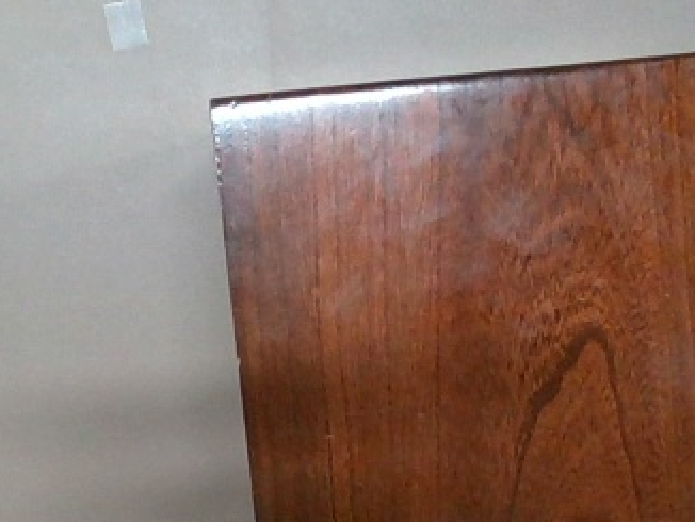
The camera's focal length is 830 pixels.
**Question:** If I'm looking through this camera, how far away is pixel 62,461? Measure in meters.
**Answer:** 0.562

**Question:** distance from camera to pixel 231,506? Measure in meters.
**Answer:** 0.578

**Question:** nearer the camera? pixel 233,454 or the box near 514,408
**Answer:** box near 514,408

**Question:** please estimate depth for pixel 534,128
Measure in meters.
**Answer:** 0.367

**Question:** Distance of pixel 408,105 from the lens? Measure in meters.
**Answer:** 0.360

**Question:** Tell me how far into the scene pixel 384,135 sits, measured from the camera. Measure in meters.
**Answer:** 0.360

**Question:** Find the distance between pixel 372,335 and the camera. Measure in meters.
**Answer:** 0.366

